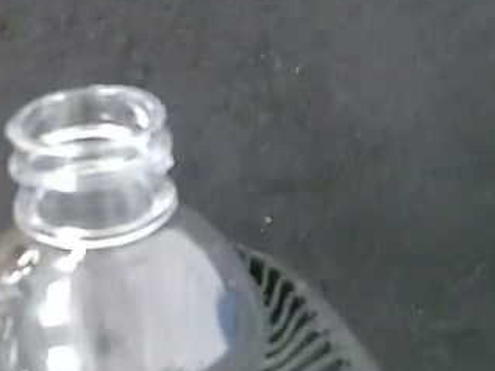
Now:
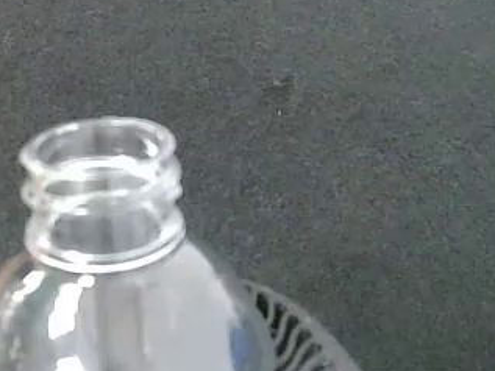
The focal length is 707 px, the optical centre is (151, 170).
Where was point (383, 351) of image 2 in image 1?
[402, 247]
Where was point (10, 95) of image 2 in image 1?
out of view
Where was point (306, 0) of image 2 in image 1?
out of view
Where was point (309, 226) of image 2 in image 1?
[330, 102]
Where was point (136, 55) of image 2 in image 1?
out of view
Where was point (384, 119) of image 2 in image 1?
out of view
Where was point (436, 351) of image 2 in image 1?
[461, 246]
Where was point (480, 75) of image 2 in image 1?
out of view
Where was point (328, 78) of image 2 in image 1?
out of view
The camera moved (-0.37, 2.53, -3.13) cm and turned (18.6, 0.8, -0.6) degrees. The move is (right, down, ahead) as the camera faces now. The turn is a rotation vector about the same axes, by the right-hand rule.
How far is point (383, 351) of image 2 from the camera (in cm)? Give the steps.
Match in image 1: (402, 247)
Lens distortion: small
Corrected for the turn = (402, 247) rotated by (-18.6, -0.8, 0.6) degrees = (412, 499)
Disparity in y = 499 - 351 = 148 px
Pixels from centre = 499 - 170 = 329 px
Depth = (focal length · move down - pixels from centre · move ahead) / disparity = (707 · 2.53 - 329 · (-3.13)) / 148 = (1788.71 - (-1029.77)) / 148 = 2818.48 / 148 = 19.0 cm
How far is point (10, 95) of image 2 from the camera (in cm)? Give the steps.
Match in image 1: out of view, so can't triangulate
Depth ≈ 24.1 cm
